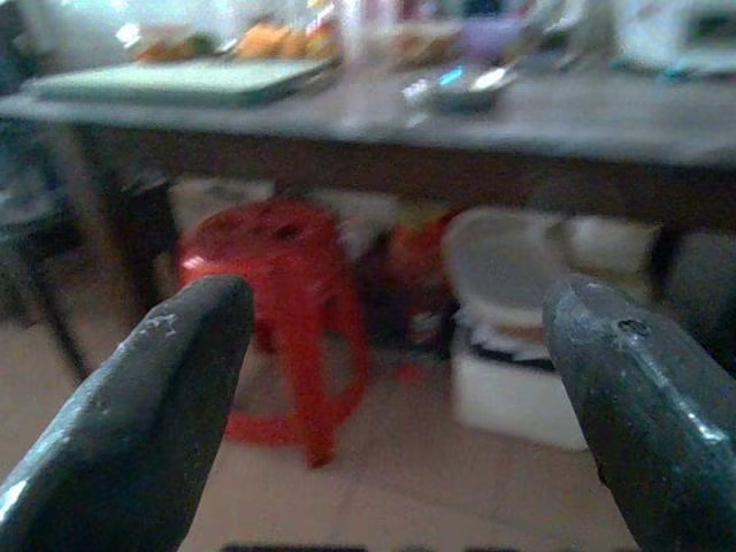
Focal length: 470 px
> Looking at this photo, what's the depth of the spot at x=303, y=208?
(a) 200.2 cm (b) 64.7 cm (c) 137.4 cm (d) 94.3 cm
d
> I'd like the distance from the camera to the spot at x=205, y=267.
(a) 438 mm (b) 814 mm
b
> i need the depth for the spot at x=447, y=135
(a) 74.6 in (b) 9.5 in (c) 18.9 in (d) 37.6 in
c
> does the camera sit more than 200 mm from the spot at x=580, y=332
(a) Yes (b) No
b
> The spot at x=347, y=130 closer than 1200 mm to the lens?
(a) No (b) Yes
b
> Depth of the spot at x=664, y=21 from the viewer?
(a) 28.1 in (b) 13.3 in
a
